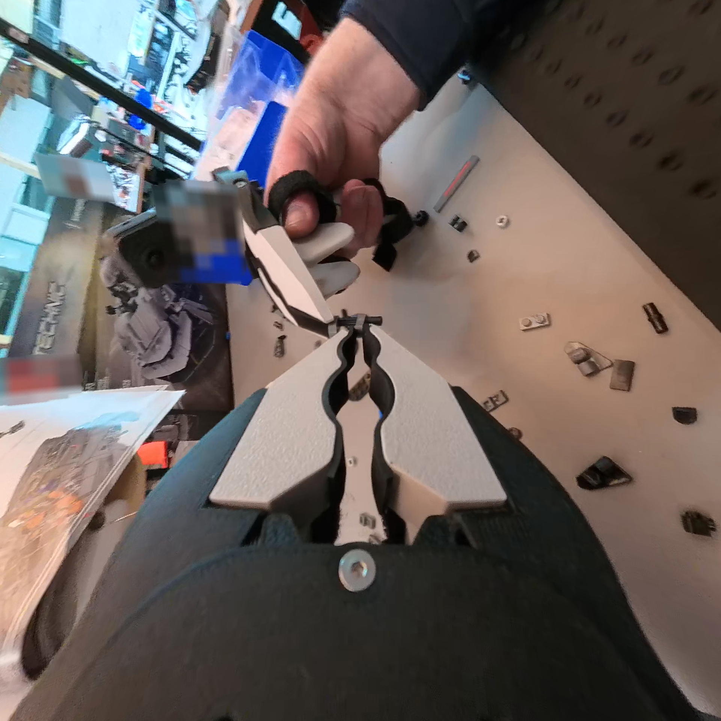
The booklet near (70, 448) appears at a camera distance of 254 mm.
The set box near (156, 331) appears at a camera distance of 479 mm.
The point at (316, 82) appears at a camera distance of 208 mm.
